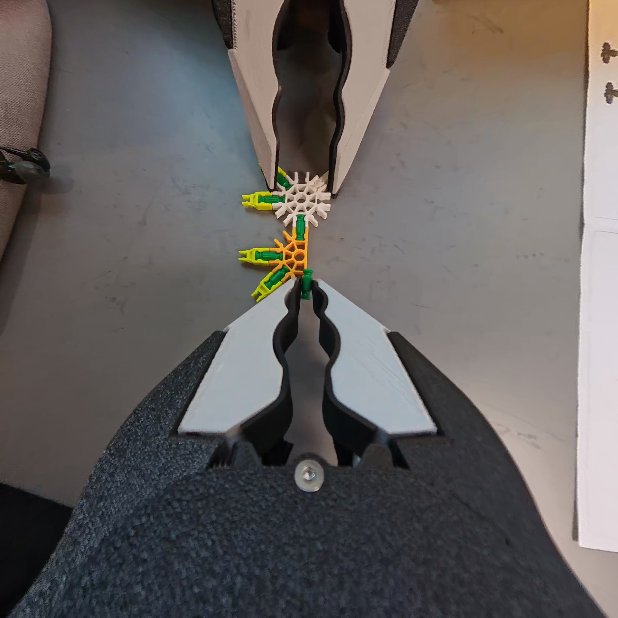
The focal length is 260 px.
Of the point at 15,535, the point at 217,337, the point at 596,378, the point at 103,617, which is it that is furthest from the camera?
the point at 596,378

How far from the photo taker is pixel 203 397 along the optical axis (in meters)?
0.072

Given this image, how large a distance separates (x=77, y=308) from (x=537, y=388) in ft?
0.941

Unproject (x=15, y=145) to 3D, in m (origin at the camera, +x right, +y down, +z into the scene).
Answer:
(-0.184, -0.102, 0.162)

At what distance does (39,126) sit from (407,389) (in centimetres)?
28.1

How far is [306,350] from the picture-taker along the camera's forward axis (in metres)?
0.160

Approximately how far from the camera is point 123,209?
0.563 feet

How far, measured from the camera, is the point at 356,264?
166 mm

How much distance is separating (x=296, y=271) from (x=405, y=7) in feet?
0.431

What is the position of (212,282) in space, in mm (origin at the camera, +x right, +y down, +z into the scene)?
(-62, -17, 165)

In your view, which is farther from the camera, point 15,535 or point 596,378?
point 596,378

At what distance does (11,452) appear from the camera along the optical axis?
153mm

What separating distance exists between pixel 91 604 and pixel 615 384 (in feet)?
0.799

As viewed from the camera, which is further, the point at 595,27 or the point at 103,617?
the point at 595,27

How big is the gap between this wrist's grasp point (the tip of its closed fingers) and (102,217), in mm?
145

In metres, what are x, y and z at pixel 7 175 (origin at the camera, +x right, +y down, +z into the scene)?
(-0.177, -0.078, 0.152)

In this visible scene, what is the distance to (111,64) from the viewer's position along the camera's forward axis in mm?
185

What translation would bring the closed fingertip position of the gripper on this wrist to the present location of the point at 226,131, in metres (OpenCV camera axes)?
(-0.056, -0.108, 0.025)

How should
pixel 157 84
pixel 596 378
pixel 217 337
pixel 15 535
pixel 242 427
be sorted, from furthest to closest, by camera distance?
pixel 157 84
pixel 596 378
pixel 15 535
pixel 217 337
pixel 242 427

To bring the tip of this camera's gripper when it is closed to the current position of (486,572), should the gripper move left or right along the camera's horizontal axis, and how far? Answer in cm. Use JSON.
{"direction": "right", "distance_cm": 2.8}

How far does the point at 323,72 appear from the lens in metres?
0.183

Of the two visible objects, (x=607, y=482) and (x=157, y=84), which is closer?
(x=607, y=482)

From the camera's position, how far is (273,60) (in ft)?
0.408

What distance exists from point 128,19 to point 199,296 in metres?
0.214

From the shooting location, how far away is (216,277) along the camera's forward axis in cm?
16.6

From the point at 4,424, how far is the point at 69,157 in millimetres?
174

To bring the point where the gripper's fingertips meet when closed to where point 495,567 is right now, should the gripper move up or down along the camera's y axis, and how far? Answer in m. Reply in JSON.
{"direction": "down", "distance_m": 0.055}
